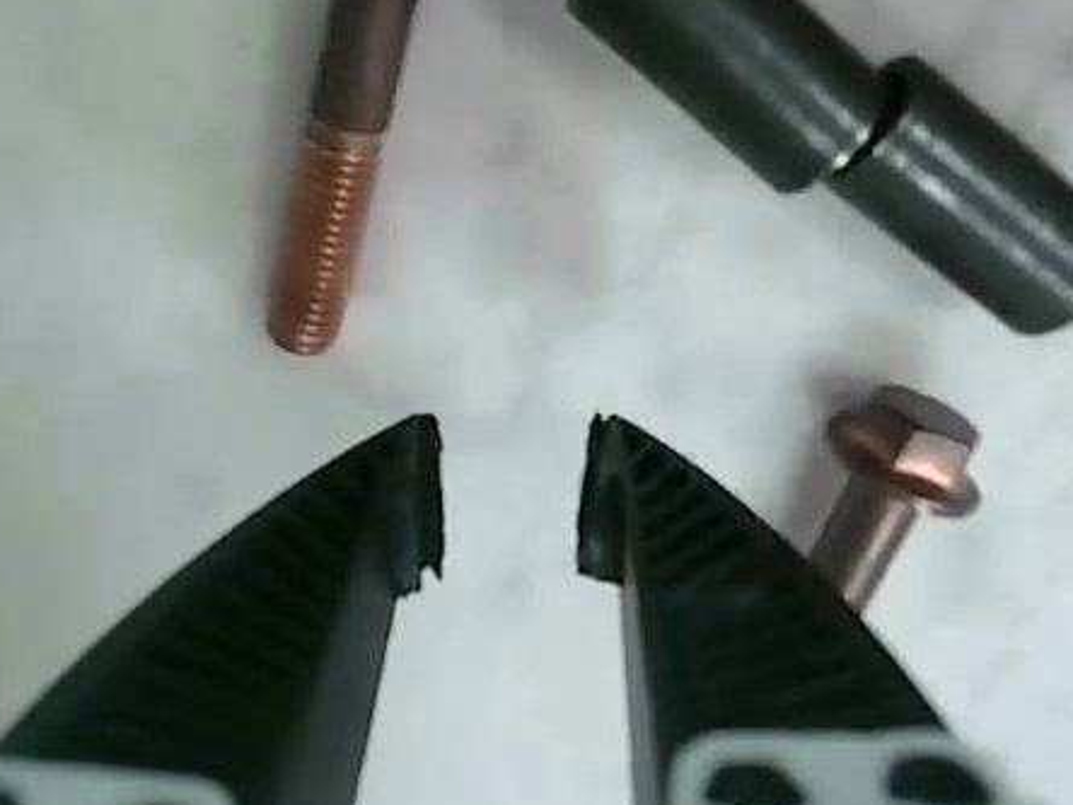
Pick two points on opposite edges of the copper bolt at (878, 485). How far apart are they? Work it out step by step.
Physical span: about 2.4 cm
Endpoints: (822, 534), (958, 417)
Span in pixels = sqrt((958 - 822)^2 + (534 - 417)^2) = 179 px
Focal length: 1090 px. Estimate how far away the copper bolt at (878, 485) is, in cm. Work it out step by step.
Distance from the camera = focal length * physical span / span in pixels = 1090 * 2.4 / 179 = 14.6 cm
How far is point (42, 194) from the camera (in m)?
0.137
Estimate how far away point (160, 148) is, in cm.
13.5
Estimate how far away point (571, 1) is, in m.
0.121
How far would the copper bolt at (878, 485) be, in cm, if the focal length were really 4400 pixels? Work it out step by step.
Distance from the camera = focal length * physical span / span in pixels = 4400 * 2.4 / 179 = 59.0 cm
